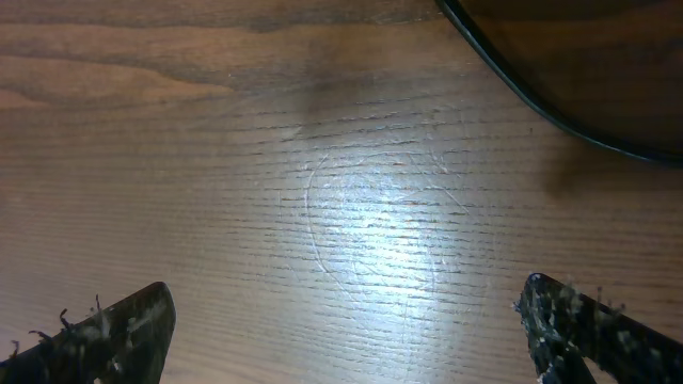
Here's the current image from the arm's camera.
> Is the spot at <37, 44> or is the spot at <320, 85> the farther one from the camera?
The spot at <37, 44>
> Is the spot at <551, 291> or is the spot at <276, 115> the farther one from the camera?
The spot at <276, 115>
> Is the spot at <305, 307> or is the spot at <407, 210> the farther one from the camera?
The spot at <305, 307>
> Give me the depth of the spot at <553, 241>. I need it in m.
Roughly 0.126 meters
> Taking depth into account, what's the distance between the spot at <276, 115> and the spot at <305, 307>? I need it in m.
Roughly 0.097 meters
